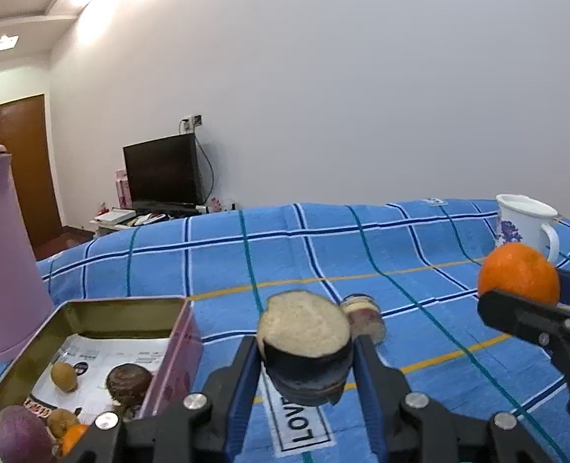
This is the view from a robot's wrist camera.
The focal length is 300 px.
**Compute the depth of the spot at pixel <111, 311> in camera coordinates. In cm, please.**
The camera is 24.8 centimetres from the spot at pixel <111, 311>.

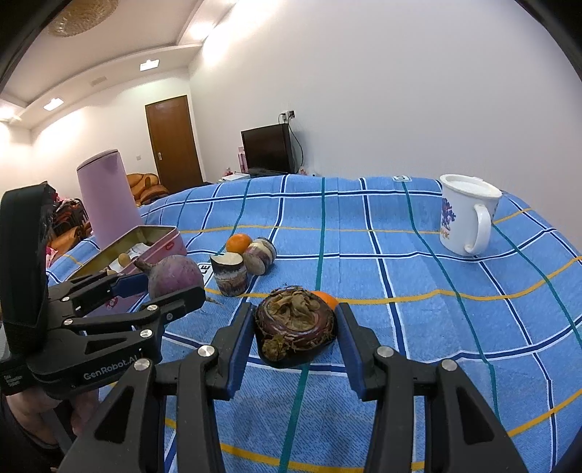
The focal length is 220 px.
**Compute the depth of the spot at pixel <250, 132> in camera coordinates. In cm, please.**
The camera is 198.7 centimetres from the spot at pixel <250, 132>.

